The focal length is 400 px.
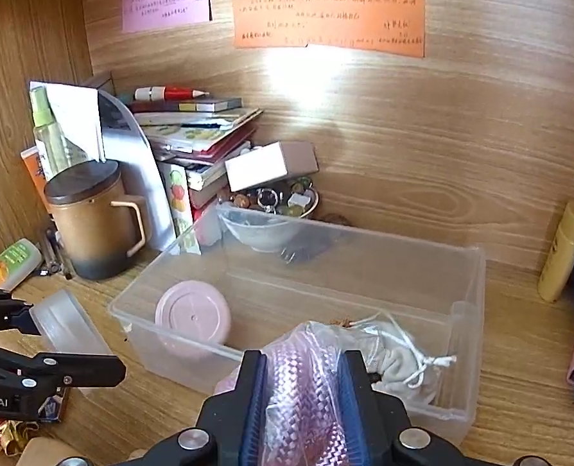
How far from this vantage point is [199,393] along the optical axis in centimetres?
29.3

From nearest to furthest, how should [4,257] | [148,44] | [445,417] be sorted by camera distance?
1. [445,417]
2. [4,257]
3. [148,44]

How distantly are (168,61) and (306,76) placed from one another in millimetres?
194

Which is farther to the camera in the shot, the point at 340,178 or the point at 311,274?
the point at 340,178

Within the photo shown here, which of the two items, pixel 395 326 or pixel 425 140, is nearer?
pixel 395 326

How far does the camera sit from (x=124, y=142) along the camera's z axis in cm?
38.9

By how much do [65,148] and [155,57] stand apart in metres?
0.168

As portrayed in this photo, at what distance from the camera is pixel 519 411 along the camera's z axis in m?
0.251

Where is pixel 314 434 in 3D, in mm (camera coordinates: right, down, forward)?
(8, 60, 108)

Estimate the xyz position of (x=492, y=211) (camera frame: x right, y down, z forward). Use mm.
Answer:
(218, -26, 383)

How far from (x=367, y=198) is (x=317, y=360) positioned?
34.5 centimetres

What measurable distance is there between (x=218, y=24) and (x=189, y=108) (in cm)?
10.7

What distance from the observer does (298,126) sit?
0.443 m

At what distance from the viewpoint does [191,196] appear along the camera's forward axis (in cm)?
41.5

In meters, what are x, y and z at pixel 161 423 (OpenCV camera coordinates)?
(-0.098, 0.145, 0.269)

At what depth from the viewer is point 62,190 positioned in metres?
0.366

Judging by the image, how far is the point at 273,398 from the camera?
113 mm

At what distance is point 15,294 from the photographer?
40.8cm

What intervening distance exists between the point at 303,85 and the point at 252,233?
0.172 metres

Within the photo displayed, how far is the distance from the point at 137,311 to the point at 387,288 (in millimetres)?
221

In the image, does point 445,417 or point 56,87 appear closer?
point 445,417

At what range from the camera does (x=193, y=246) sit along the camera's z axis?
0.365m

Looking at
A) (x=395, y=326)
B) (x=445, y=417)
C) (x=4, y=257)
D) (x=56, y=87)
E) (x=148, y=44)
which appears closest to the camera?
(x=445, y=417)
